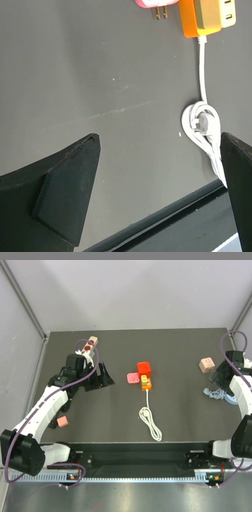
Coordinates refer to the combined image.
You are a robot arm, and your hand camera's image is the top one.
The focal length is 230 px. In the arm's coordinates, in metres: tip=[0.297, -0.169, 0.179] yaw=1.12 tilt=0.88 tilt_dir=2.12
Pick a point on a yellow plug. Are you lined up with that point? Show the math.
Yellow plug: pixel (215, 9)
Spot straight below the gripper: (88, 106)
Gap right in the image ~ 0.136 m
Gap up in the image ~ 0.115 m
Image right, in the arm's axes = (cos(yaw), sin(yaw)) = (cos(1.12), sin(1.12)) = (0.436, 0.900)
Image up, in the arm's axes = (-sin(yaw), cos(yaw)) = (-0.900, 0.436)
Move = gap right * image right + gap up * image up = 0.136 * (0.436, 0.900) + 0.115 * (-0.900, 0.436) = (-0.044, 0.173) m
Goal = tip + move = (0.297, -0.169) + (-0.044, 0.173) = (0.253, 0.004) m
Length of the move = sqrt((-0.044)**2 + 0.173**2) = 0.179 m
Lined up (within 0.02 m)? 0.179 >= 0.02, so no
